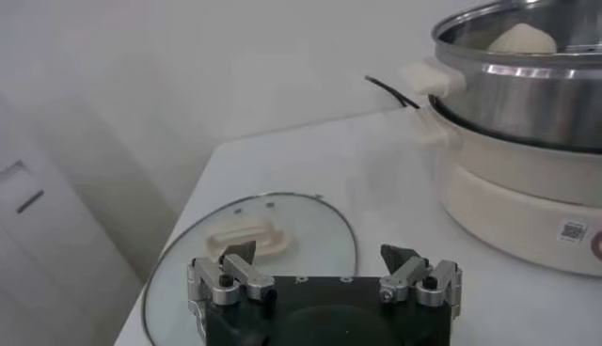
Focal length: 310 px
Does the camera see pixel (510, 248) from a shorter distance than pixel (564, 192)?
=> no
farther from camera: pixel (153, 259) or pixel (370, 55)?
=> pixel (153, 259)
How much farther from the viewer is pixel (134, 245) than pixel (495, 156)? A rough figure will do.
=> approx. 70 centimeters
